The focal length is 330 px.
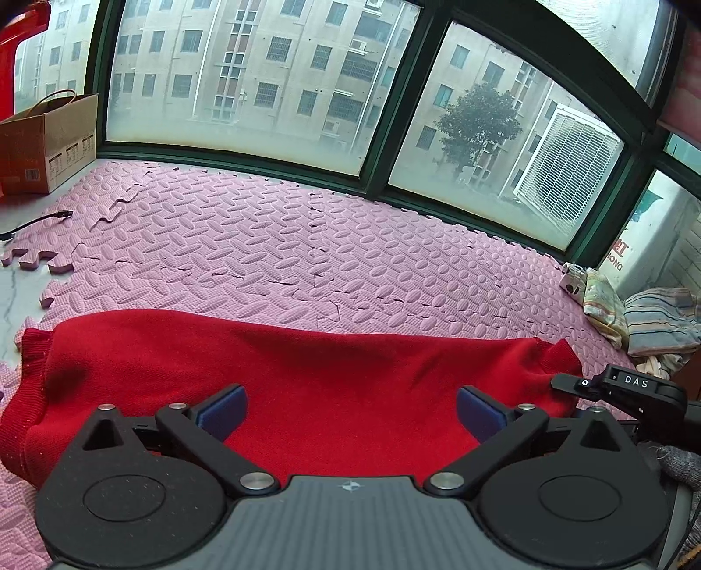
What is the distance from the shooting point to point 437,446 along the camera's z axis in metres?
0.220

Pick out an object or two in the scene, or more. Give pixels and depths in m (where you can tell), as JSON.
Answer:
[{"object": "pink foam mat", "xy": [272, 245], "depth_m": 0.373}, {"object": "window", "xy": [246, 74]}, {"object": "cardboard box", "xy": [47, 145]}]

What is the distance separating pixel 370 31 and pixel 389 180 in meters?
0.308

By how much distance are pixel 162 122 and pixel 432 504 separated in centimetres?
70.6

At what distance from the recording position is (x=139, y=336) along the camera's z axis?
166 millimetres

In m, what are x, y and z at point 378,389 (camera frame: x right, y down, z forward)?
(0.020, 0.061, 0.240)

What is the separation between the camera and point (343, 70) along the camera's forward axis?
18.48 inches

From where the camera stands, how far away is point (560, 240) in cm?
75.4

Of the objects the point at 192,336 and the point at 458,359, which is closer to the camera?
the point at 192,336

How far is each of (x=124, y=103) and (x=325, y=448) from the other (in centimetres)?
70.7

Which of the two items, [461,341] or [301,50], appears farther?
[301,50]

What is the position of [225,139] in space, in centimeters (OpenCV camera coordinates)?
(-24.4, -32.7, 53.4)

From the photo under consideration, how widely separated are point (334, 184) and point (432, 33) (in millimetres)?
346

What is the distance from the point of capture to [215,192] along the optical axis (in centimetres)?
42.9

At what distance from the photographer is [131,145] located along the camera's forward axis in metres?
0.486

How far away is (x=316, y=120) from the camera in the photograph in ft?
1.748

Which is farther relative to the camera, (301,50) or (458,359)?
(301,50)

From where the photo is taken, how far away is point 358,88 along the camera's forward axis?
495mm
